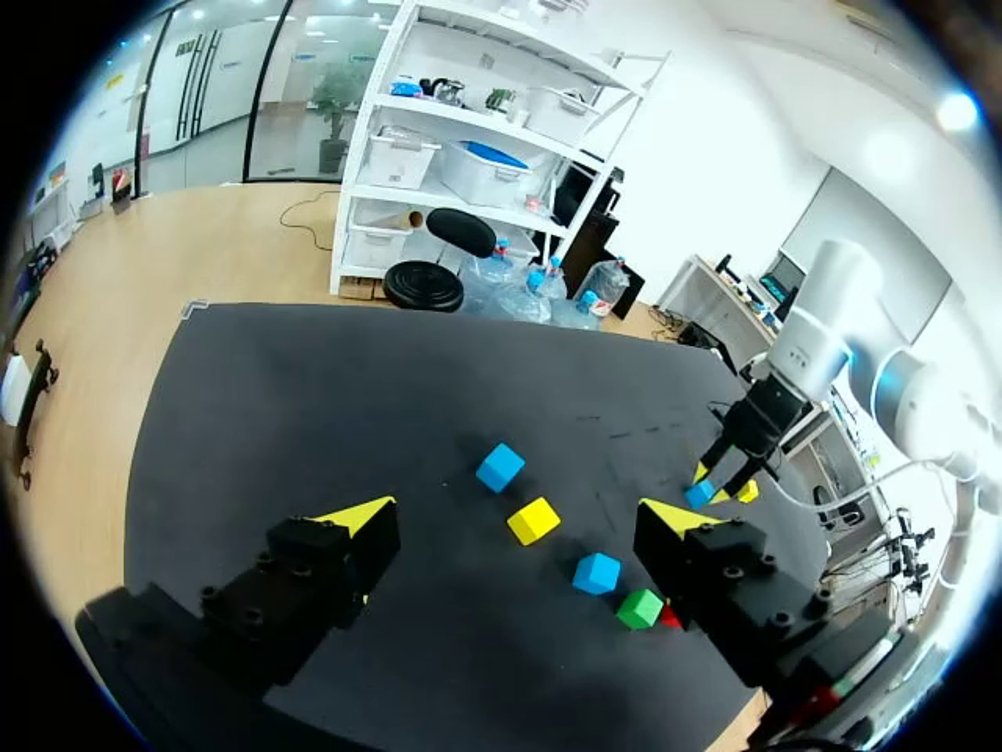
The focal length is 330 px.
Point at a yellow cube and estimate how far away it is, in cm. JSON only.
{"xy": [534, 520], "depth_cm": 26.6}
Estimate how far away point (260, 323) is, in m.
0.299
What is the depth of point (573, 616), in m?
0.241
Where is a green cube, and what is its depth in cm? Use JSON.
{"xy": [637, 611], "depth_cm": 23.4}
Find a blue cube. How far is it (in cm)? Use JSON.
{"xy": [503, 462], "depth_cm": 29.2}
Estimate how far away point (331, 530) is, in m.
0.067
